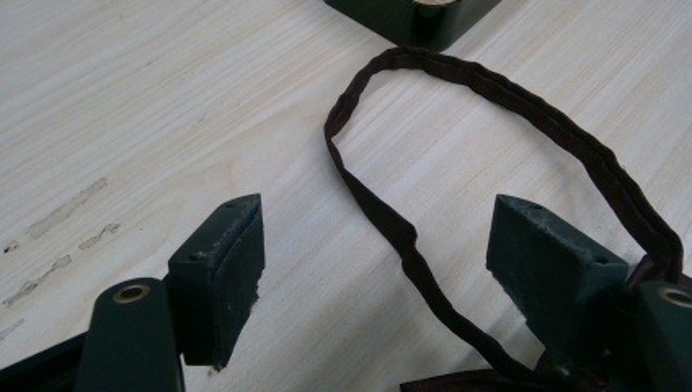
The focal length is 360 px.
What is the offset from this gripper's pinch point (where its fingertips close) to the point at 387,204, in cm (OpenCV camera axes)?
(0.9, -0.4, 4.4)

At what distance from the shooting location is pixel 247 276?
8.6cm

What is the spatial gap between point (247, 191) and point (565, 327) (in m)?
0.131

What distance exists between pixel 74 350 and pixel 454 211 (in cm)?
13.4

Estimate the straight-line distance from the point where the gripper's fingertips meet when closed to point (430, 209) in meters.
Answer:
0.050

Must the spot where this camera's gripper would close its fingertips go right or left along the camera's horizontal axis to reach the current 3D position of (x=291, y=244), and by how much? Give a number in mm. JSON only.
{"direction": "left", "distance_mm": 33}

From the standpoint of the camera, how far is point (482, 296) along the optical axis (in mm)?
138

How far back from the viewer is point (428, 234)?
0.493 ft

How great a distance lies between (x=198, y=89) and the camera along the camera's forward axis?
0.194m

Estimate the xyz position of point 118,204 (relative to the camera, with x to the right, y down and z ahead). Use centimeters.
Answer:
(-10.6, 0.4, 16.3)

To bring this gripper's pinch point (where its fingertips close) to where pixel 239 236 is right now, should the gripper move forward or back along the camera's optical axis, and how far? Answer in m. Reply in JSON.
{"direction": "back", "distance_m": 0.034}

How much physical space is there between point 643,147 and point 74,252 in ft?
0.864

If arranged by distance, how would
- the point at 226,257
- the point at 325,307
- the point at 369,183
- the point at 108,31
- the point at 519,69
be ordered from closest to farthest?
the point at 226,257
the point at 325,307
the point at 369,183
the point at 519,69
the point at 108,31

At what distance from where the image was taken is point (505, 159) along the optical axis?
0.165 meters

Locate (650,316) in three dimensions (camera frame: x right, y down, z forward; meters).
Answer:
(0.051, 0.020, 0.059)

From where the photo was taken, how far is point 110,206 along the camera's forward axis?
163 millimetres

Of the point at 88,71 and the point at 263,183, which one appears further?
the point at 88,71

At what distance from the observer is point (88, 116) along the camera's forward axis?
188 millimetres

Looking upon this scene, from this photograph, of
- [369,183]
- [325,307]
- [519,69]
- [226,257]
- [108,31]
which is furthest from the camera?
[108,31]

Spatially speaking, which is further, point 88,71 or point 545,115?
point 88,71

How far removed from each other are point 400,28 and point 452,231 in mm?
115

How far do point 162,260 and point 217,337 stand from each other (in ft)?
0.314

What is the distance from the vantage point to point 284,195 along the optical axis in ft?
0.530

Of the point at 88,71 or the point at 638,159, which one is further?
the point at 88,71

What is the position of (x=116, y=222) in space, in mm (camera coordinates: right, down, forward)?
(-104, 12, 159)

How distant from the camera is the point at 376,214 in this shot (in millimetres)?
153

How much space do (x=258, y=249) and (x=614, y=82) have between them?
0.657 ft
